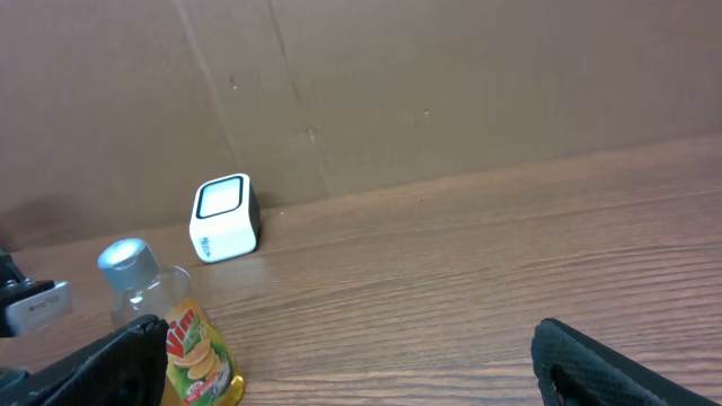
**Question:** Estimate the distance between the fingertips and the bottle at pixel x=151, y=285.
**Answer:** 0.218 m

